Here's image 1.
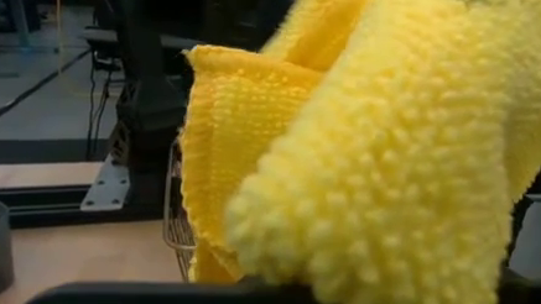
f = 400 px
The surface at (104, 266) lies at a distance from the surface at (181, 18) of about 37.6 cm.
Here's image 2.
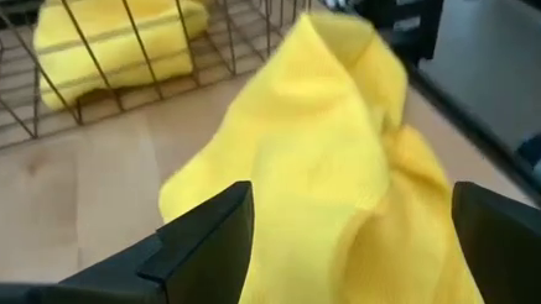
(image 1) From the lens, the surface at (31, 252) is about 49.7 cm away.
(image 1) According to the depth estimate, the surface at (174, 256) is 49.0 cm from the camera.
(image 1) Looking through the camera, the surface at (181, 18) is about 18.3 cm away.
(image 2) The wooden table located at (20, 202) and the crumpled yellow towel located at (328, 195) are 19.6 cm apart.
